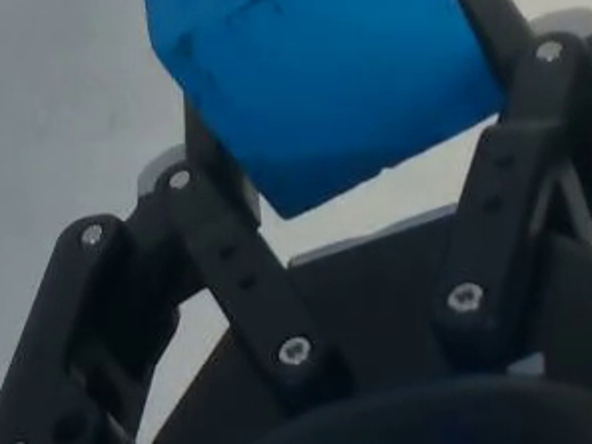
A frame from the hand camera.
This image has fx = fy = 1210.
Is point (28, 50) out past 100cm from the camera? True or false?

False

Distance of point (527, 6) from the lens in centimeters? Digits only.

44.0

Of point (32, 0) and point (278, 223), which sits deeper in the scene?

point (278, 223)

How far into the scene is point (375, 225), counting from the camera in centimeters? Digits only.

49.0

